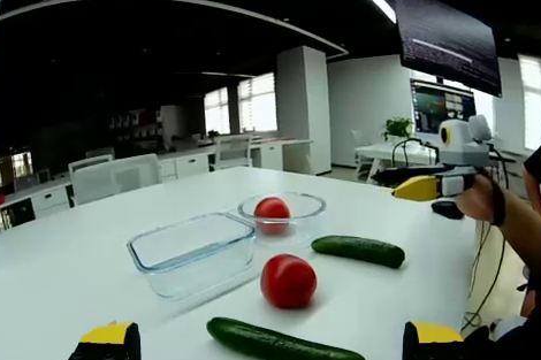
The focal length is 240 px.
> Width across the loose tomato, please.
6.7cm
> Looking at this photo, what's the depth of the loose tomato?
26.6cm
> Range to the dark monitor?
55.6cm
